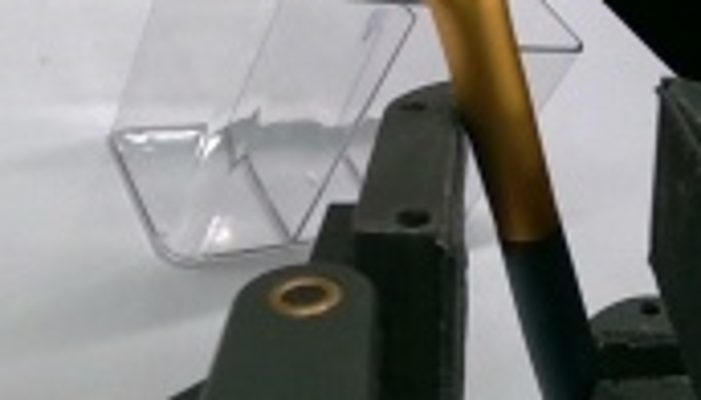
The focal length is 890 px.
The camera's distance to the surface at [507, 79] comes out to 8 centimeters.
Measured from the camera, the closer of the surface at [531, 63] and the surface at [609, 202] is the surface at [531, 63].
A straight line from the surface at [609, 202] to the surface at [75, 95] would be 23 centimeters long.
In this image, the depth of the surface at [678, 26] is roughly 110 centimeters.
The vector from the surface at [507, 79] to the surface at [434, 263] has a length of 2 centimeters.
